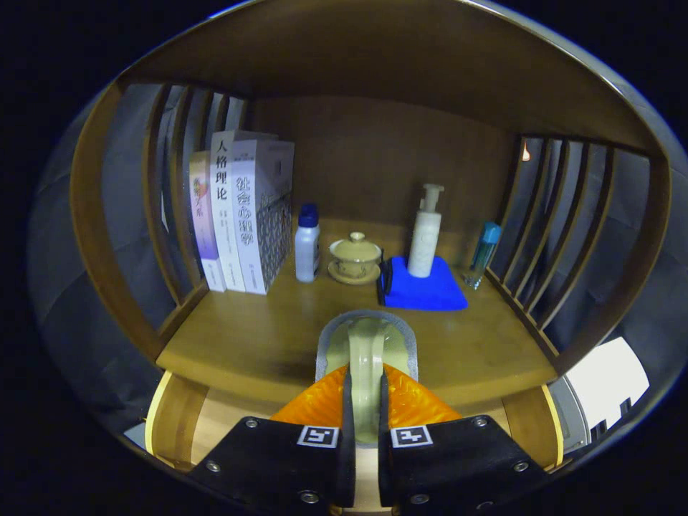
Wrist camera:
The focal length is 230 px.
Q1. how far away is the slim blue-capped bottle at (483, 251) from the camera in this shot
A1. Roughly 36.9 cm.

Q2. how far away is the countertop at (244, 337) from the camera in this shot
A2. Roughly 26.0 cm.

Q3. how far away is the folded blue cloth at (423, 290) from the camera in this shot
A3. Roughly 35.1 cm.

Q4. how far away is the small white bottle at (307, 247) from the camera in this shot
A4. Roughly 34.2 cm.

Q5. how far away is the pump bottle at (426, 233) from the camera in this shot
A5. Roughly 36.6 cm.

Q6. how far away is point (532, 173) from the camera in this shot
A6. Roughly 31.6 cm.

